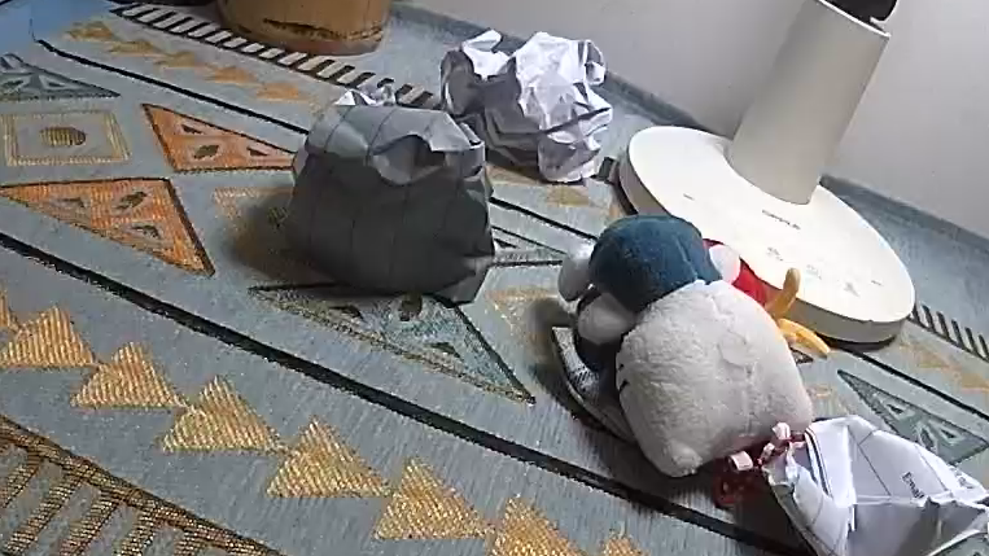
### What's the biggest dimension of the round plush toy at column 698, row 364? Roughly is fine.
about 3 inches

